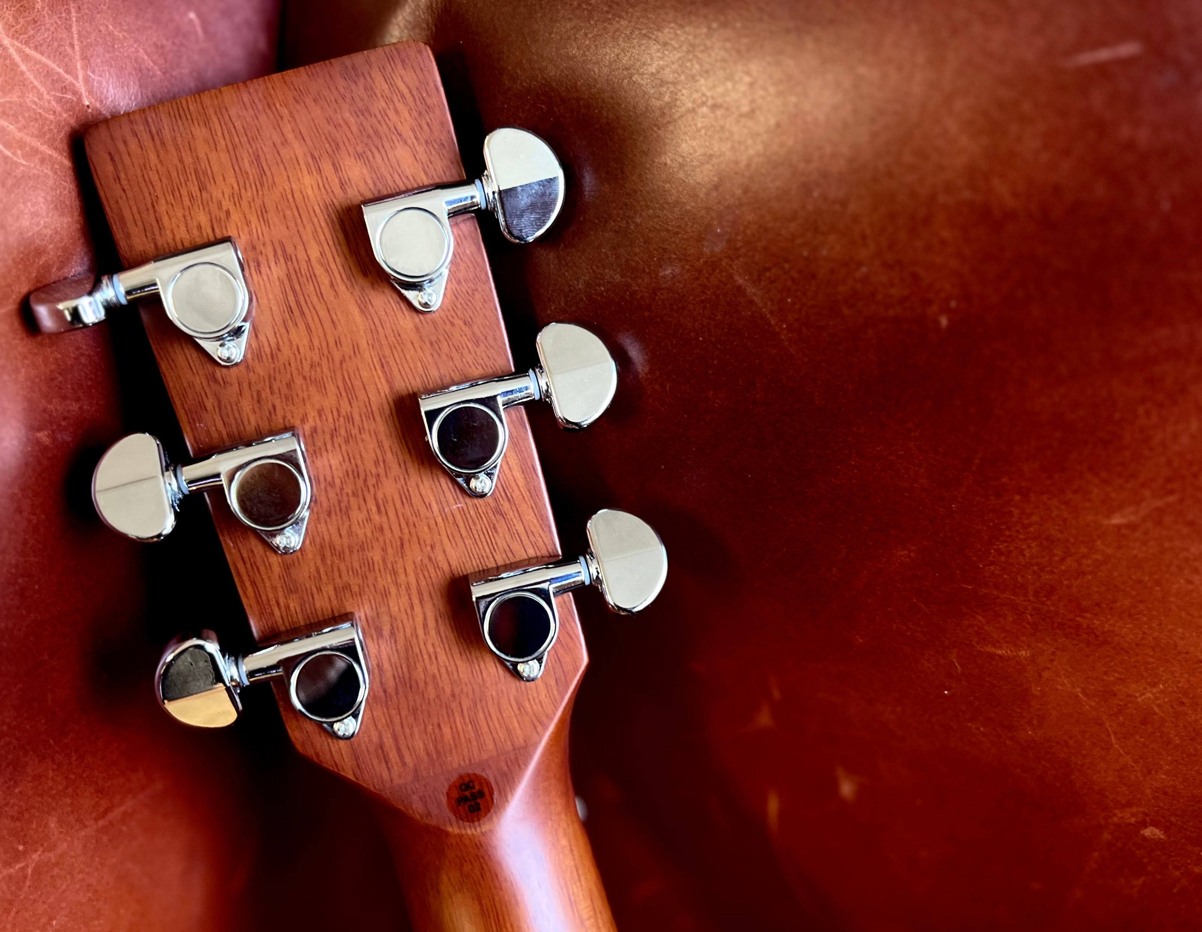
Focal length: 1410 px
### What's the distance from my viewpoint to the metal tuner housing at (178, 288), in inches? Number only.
12.0

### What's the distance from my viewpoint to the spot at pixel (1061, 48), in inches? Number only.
10.6

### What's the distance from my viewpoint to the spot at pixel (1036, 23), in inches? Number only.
10.7

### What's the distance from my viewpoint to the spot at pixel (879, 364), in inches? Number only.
11.9

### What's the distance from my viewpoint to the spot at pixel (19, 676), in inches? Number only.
12.2

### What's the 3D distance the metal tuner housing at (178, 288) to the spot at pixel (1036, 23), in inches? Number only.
7.3

